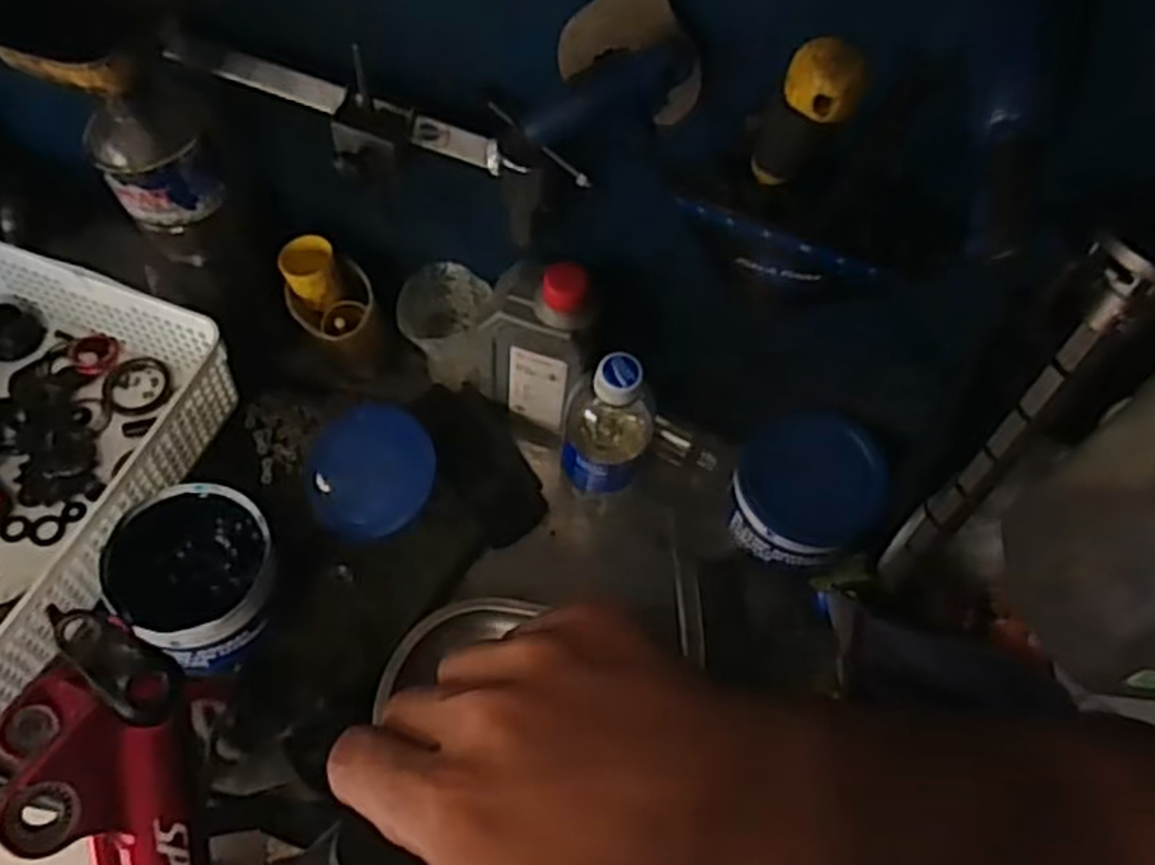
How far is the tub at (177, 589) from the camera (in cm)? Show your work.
Opposite edges: (189, 483), (189, 672)
Real size ≈ 12.5 cm
Apparent size = 672 - 483 = 189 px
Focal length ≈ 890 px
Depth = focal length * real size / apparent size = 890 * 12.5 / 189 = 58.9 cm
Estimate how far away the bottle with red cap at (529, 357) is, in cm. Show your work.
Opposite edges: (564, 261), (549, 431)
Real size ≈ 12.4 cm
Apparent size = sqrt((564 - 549)^2 + (431 - 261)^2) = 171 px
Depth = focal length * real size / apparent size = 890 * 12.4 / 171 = 64.5 cm
